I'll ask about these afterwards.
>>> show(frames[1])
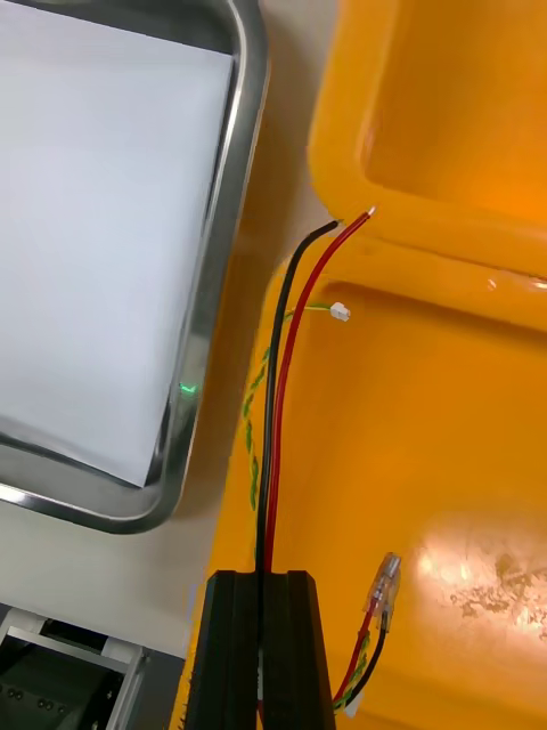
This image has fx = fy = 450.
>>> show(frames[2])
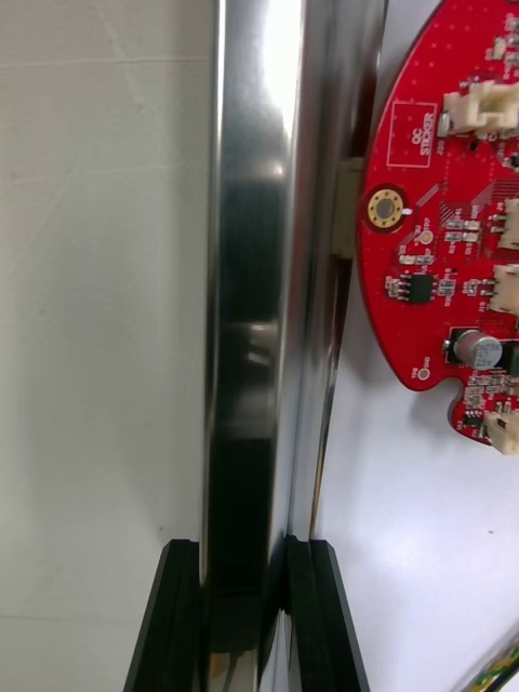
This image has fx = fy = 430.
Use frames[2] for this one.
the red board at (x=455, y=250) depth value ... 0.074 metres
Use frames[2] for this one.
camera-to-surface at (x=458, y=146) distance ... 0.069 metres
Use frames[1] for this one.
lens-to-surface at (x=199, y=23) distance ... 0.175 metres
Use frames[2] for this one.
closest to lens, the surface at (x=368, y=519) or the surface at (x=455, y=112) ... the surface at (x=455, y=112)
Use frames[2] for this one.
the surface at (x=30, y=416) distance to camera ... 0.097 metres
